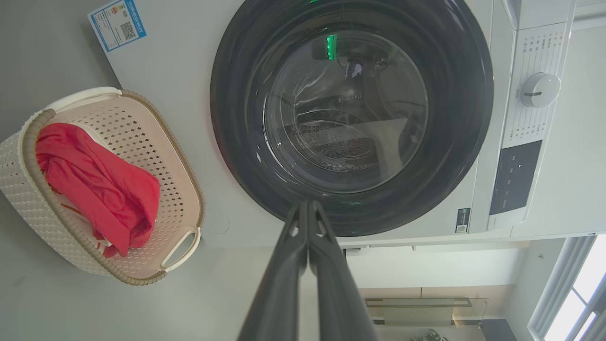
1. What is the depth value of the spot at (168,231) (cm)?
It's 47.1 cm away.
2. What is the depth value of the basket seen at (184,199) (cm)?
It's 47.4 cm away.
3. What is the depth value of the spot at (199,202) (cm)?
It's 48.1 cm away.
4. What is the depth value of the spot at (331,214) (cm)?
It's 48.3 cm away.
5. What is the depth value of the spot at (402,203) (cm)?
It's 45.5 cm away.
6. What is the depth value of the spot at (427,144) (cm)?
It's 41.2 cm away.
